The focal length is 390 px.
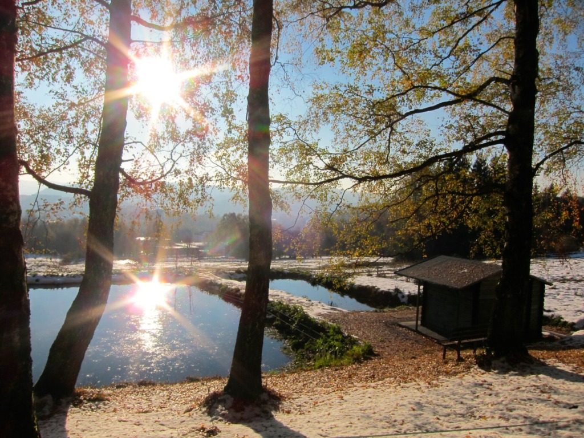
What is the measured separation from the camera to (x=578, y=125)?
32.1ft

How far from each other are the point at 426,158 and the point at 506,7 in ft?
16.3

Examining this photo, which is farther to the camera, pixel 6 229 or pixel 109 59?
pixel 109 59

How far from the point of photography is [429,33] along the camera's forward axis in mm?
8828

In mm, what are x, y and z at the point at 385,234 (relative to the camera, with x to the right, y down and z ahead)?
(2217, 359, 9188)

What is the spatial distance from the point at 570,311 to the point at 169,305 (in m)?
22.2

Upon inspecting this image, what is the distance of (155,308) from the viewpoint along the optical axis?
24.7 meters

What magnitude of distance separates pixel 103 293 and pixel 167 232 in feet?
11.8

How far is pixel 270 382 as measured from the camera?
9234mm

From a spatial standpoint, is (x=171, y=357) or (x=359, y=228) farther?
(x=171, y=357)

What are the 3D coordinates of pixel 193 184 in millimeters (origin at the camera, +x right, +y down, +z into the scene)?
(-2347, -823, 9219)

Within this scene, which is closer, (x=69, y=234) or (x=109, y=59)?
(x=109, y=59)

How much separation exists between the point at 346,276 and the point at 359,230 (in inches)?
45.6

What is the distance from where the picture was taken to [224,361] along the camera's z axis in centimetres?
1436

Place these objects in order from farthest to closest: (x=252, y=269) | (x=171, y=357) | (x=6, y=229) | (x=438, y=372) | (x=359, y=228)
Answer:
(x=171, y=357) → (x=359, y=228) → (x=438, y=372) → (x=252, y=269) → (x=6, y=229)

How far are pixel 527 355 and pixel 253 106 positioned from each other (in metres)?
7.13

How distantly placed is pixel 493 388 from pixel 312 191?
5.21 m

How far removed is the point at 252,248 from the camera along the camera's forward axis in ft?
21.9

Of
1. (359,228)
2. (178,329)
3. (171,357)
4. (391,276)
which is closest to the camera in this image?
(359,228)

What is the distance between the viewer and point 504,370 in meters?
7.15

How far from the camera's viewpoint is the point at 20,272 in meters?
3.59

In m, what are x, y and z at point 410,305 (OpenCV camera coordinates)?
(7.22, 5.31, 23.58)

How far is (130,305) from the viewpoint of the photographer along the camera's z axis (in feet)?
83.9
